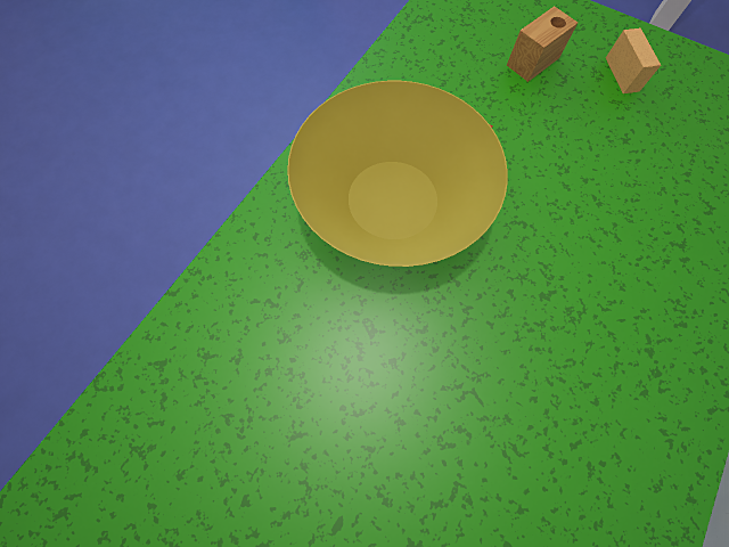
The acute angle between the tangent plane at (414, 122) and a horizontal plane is 47 degrees.
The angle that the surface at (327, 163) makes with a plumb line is 44 degrees.
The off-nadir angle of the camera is 21 degrees.
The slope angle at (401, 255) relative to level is 48 degrees.
